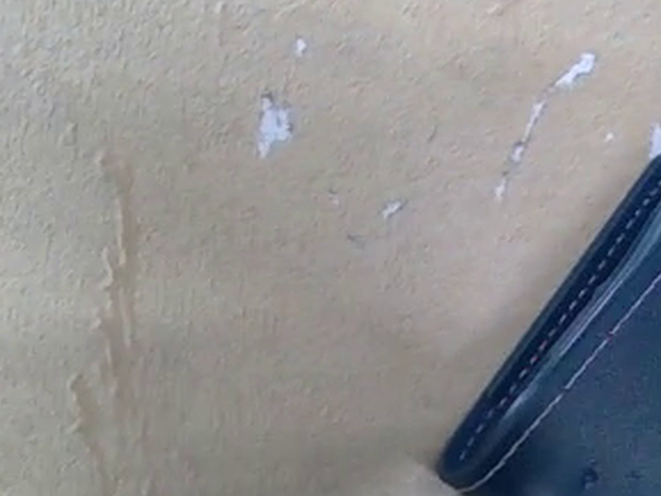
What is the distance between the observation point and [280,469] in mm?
160

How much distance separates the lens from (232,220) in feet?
0.509

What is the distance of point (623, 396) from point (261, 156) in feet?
0.234

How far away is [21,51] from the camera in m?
0.145

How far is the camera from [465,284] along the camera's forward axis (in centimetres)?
16.7

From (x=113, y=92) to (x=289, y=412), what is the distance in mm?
54

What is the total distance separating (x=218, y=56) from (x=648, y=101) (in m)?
0.076

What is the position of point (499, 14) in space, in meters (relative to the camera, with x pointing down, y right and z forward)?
(-0.038, 0.028, 0.165)

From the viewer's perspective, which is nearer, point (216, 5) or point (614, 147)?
point (216, 5)

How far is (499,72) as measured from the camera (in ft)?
0.543

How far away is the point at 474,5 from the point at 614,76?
0.029 metres

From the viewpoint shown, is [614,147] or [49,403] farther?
[614,147]

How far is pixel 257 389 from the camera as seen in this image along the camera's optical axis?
0.518 feet

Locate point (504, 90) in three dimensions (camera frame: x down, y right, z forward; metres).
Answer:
(-0.026, 0.029, 0.166)

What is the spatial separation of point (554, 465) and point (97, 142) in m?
0.086

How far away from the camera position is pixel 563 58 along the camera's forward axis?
169 mm

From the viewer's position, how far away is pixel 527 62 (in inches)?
6.57

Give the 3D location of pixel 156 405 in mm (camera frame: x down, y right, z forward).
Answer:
(24, -26, 154)

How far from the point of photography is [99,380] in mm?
151

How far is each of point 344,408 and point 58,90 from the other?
6.3 centimetres
